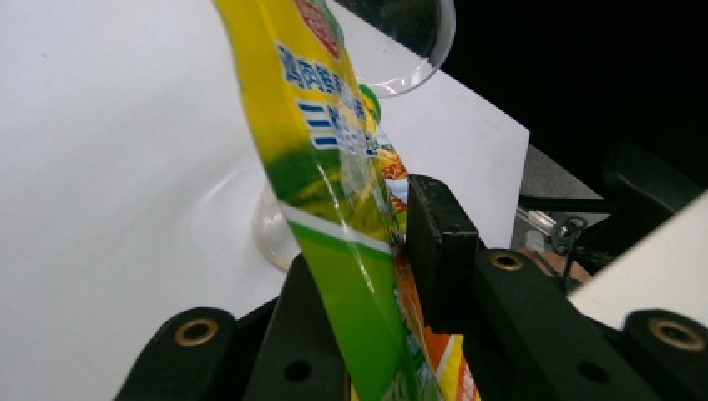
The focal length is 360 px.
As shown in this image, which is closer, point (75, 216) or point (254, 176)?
point (75, 216)

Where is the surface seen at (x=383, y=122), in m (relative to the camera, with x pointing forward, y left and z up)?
(0.388, -0.031, 0.083)

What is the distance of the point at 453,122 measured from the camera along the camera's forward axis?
1.412 feet

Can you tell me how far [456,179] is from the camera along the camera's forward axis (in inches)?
15.17

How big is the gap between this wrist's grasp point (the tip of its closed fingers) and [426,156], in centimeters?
28.6

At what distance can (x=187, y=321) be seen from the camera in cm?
6.2

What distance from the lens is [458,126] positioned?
0.430 meters

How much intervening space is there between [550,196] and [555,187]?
53mm

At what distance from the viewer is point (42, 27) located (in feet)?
0.956

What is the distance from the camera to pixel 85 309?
212 mm

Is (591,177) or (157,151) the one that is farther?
(591,177)

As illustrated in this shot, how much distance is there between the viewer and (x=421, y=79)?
224 mm

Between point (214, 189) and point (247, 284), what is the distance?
0.260ft

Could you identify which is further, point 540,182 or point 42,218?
point 540,182

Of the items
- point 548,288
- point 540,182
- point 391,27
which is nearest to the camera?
point 548,288

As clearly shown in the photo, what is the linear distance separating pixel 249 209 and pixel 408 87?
0.149 meters

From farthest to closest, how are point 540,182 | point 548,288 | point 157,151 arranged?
point 540,182 > point 157,151 > point 548,288

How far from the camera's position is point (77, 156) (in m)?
0.252

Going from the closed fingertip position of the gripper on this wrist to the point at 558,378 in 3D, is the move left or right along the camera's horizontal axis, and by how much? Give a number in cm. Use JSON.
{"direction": "right", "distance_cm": 1.8}

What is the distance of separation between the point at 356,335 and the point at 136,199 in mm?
249

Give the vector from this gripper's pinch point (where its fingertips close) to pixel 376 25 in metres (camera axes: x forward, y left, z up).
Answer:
(0.103, -0.003, 0.106)

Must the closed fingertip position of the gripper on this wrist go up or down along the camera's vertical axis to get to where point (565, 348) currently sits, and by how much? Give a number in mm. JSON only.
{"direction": "down", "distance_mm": 20}

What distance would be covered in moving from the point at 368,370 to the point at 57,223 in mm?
255

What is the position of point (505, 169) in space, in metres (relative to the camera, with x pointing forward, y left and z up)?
(0.424, -0.177, 0.037)

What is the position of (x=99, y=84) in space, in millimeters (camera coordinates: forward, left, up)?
(285, 202, 92)

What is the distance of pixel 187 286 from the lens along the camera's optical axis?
239 mm

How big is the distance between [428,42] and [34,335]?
0.276 metres
